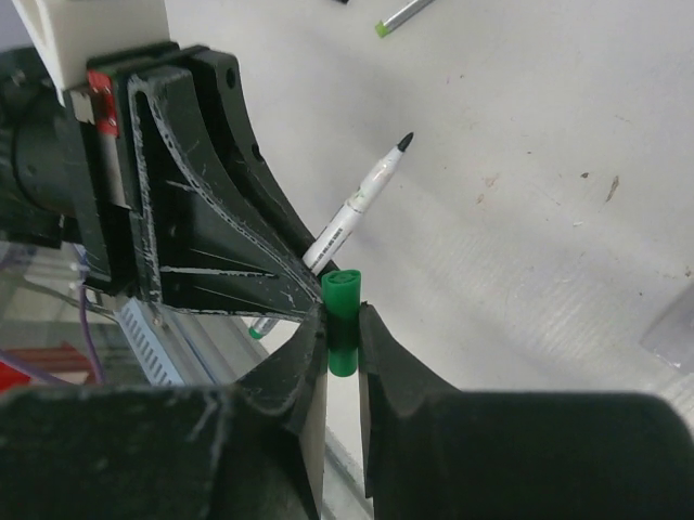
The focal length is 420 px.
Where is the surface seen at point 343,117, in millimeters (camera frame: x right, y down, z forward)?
(-4, -118, 341)

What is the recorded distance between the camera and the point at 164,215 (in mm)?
165

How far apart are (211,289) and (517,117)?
0.213m

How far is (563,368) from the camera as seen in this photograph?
9.01 inches

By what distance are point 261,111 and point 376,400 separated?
0.372 m

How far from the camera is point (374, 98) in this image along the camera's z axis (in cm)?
32.8

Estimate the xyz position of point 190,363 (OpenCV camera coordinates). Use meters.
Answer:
(-0.147, 0.093, 0.390)

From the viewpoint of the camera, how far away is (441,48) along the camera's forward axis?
11.97 inches

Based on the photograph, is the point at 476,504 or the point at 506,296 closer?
the point at 476,504

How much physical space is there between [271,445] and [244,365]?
12.73 inches

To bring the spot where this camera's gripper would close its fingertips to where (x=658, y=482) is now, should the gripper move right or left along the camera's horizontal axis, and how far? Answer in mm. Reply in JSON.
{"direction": "right", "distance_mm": 24}

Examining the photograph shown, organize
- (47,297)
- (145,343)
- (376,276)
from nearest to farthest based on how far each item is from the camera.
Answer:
(376,276) → (145,343) → (47,297)

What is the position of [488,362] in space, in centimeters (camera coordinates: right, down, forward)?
(8.3, 5.9, 25.0)

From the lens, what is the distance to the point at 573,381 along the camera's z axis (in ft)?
0.740

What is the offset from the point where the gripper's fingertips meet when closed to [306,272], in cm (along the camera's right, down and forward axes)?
(-1.7, -1.3, 3.4)

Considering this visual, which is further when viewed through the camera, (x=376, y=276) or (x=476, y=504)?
(x=376, y=276)

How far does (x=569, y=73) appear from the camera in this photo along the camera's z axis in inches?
10.00

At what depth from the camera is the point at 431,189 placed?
11.40 inches

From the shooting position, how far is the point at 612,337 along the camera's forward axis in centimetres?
22.0

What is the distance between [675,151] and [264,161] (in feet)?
0.695

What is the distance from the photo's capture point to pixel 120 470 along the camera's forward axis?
0.100 feet

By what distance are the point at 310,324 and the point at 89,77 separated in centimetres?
10.4

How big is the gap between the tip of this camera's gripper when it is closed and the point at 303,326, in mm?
33

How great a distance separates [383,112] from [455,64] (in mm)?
61

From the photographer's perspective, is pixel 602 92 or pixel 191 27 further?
pixel 191 27

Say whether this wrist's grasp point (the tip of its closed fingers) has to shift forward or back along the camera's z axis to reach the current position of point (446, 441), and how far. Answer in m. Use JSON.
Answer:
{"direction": "back", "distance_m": 0.113}

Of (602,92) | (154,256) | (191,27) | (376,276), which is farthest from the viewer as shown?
(191,27)
